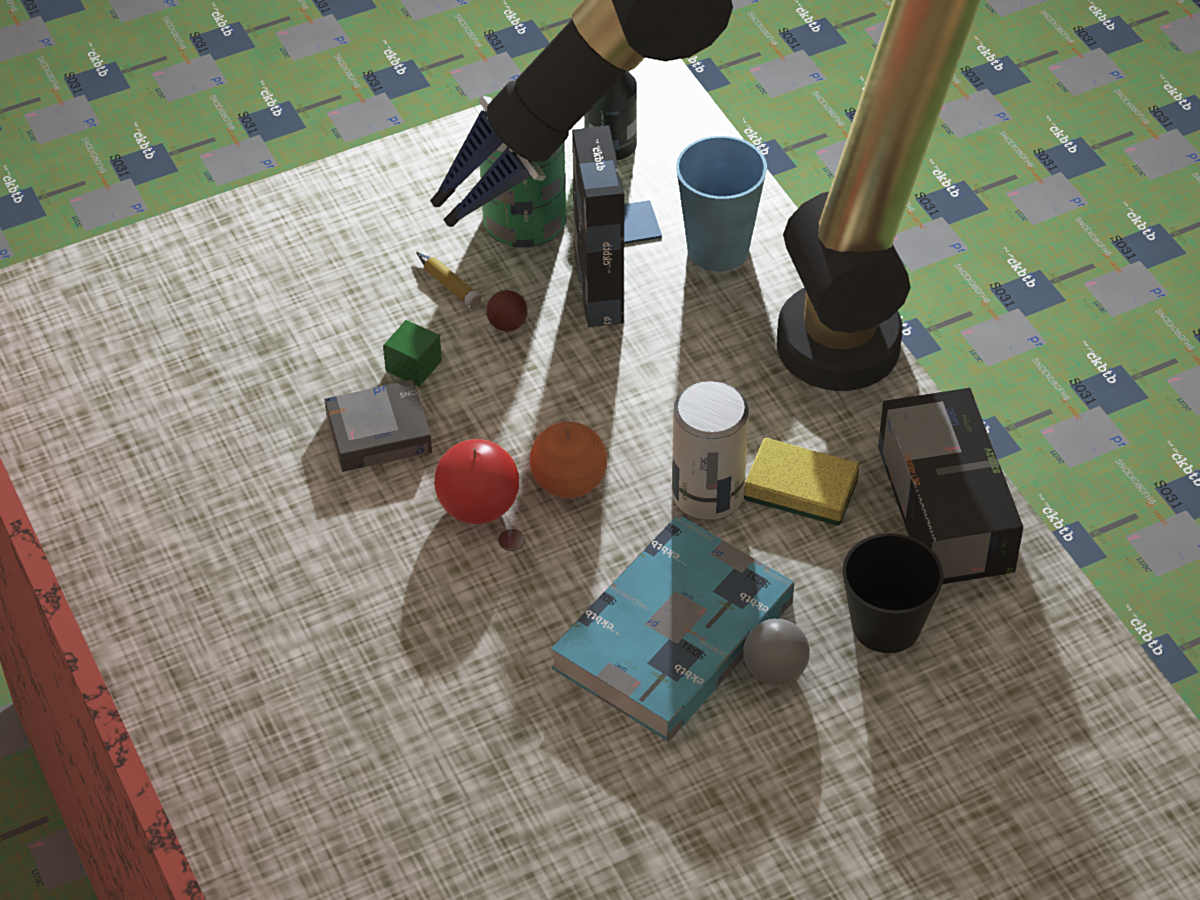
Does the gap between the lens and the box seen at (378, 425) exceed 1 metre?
yes

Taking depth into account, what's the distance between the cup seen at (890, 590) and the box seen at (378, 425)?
0.49 metres

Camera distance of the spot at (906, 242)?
3.57 metres

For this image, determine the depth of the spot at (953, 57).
2.22 metres

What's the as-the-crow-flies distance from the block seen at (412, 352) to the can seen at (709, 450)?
0.33 metres

